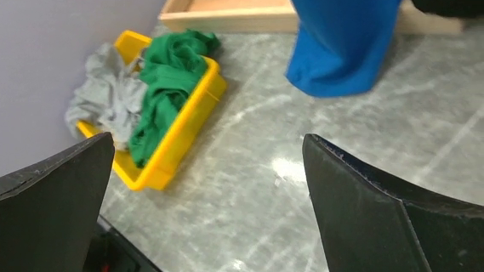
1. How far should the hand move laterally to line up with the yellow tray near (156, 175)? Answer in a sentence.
In the left-right direction, the yellow tray is displaced from the claw by 3.8 inches to the left.
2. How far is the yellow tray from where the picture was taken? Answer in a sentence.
Seen from the camera, the yellow tray lies at a depth of 21.5 inches.
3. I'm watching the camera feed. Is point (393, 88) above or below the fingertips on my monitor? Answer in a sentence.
In the frame, point (393, 88) is above the fingertips.
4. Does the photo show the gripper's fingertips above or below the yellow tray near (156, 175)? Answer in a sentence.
The gripper's fingertips appear above the yellow tray near (156, 175) in the photo.
